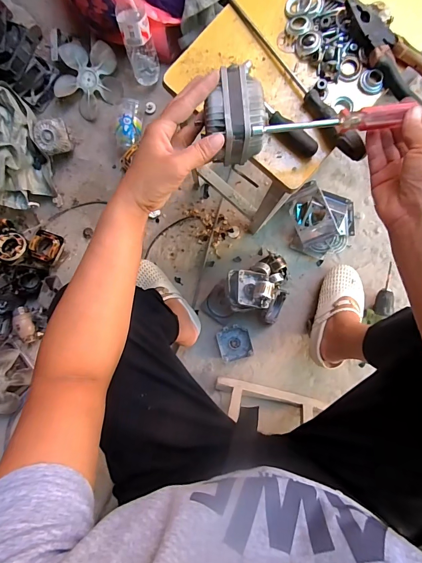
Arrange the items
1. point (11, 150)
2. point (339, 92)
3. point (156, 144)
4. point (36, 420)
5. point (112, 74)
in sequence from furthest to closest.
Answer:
point (112, 74) > point (11, 150) > point (339, 92) > point (156, 144) > point (36, 420)

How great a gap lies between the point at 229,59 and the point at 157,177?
227 mm

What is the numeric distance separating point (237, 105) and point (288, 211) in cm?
52.6

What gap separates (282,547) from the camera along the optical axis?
0.24 metres

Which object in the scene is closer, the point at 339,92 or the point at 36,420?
the point at 36,420

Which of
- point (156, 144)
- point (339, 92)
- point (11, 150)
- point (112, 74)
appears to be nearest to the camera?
point (156, 144)

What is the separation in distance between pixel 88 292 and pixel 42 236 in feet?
2.05

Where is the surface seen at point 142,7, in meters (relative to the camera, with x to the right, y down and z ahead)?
(-0.154, -0.612, 0.686)

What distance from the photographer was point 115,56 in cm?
81.0

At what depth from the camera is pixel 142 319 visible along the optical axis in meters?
0.44

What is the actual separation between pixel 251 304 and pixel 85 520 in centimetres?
58.2

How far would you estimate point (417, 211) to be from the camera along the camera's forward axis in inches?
11.67

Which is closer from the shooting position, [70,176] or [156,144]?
[156,144]

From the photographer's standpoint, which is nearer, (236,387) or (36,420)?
(36,420)

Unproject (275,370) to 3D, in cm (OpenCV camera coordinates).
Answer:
(16.8, 23.1, 85.1)

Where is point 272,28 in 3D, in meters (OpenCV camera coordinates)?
(0.081, -0.332, 0.409)

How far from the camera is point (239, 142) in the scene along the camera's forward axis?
13.27 inches

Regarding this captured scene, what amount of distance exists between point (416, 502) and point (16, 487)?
41.8 cm

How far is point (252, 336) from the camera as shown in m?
0.84

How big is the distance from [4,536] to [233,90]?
15.68 inches

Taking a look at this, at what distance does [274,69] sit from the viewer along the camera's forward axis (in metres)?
0.41

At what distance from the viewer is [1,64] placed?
2.476 ft

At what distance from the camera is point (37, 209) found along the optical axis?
0.87 metres
